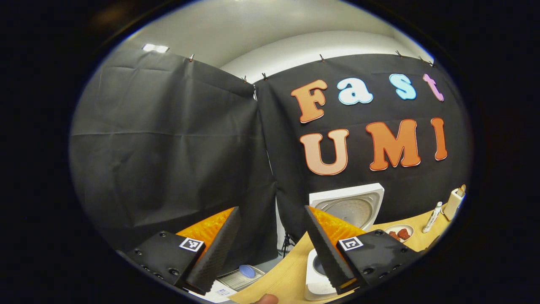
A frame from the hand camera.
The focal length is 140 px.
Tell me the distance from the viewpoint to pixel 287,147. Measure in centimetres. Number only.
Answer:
101.3
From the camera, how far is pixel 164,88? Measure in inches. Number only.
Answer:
16.2
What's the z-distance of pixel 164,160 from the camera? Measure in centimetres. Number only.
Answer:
40.6
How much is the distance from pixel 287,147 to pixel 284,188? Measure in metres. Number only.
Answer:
0.357
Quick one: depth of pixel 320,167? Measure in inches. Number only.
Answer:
32.6
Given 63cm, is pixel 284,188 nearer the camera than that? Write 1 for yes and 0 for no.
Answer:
0
